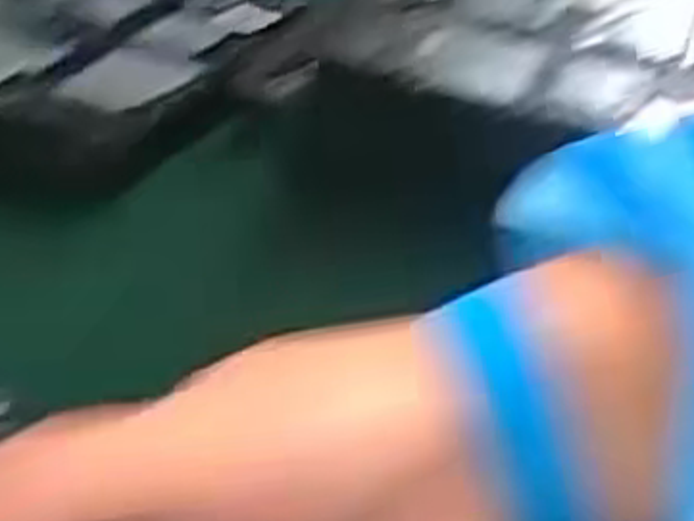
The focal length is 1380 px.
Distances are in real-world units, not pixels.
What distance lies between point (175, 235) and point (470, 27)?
0.434 ft

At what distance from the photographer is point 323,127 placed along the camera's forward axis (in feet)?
1.570

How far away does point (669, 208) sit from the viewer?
0.282 metres

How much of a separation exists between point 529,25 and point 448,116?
67mm

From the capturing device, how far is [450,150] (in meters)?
0.467

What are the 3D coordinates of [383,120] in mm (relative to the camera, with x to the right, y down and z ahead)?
(13, -48, 468)

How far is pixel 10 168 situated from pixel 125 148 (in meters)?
0.042

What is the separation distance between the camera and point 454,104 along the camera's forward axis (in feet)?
1.497

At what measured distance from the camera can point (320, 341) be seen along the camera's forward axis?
0.297 metres

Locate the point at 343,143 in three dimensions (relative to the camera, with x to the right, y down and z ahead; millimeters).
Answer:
(-1, -41, 481)

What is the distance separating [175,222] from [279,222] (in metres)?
0.038

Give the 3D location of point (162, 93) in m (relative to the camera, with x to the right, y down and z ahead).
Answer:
(-0.074, -0.068, 0.562)

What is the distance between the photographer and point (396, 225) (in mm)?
498

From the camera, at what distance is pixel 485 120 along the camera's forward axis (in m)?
0.457

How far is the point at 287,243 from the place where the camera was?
0.516 metres

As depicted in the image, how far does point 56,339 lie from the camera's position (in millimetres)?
541

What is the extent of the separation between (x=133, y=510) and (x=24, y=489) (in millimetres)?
21

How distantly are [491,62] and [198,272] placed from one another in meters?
0.138
